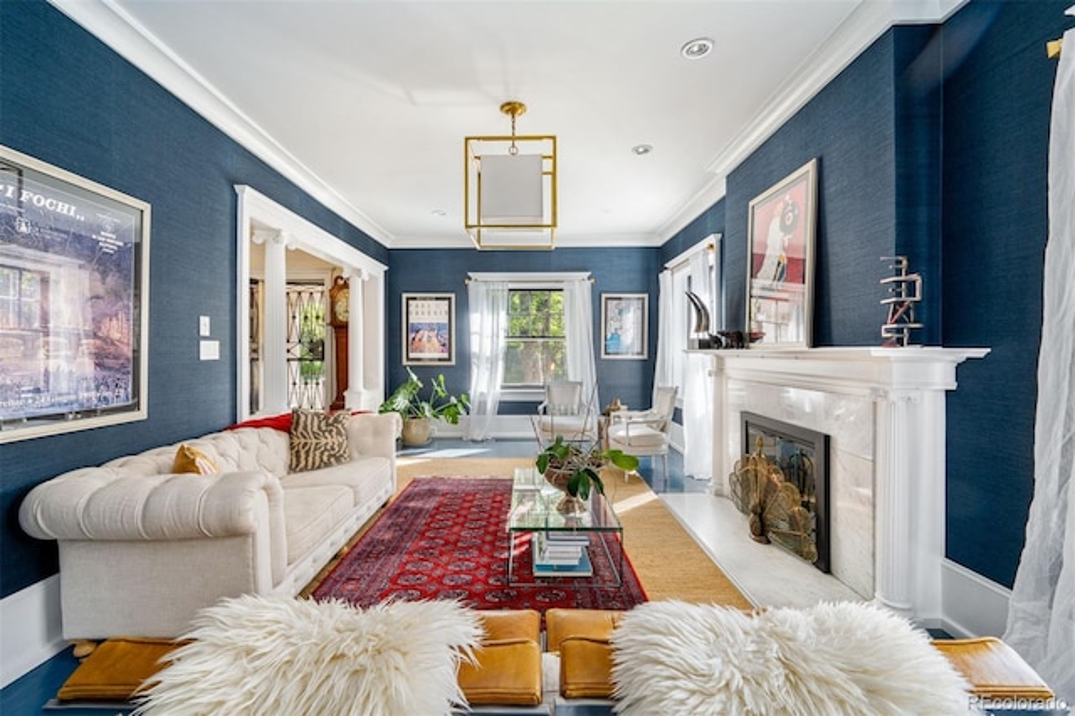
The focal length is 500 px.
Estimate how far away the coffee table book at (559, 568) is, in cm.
278.7
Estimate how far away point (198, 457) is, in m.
2.336
